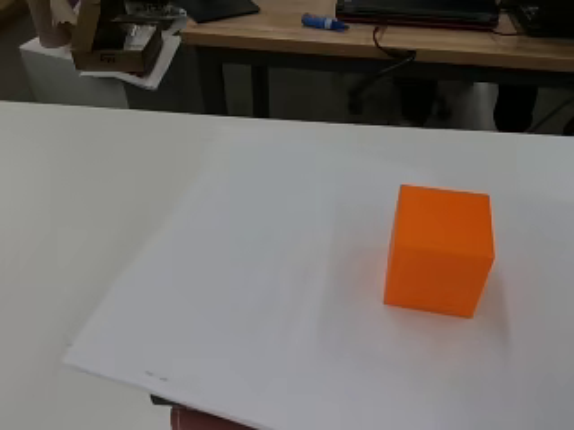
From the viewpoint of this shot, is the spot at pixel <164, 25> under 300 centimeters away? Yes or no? yes
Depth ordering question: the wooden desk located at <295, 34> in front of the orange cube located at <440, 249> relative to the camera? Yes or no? no
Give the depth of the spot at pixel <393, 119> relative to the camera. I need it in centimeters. 243.1
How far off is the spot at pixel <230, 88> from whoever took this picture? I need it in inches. 97.7
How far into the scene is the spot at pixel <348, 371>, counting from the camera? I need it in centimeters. 28.2
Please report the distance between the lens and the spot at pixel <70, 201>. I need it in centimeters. 63.5
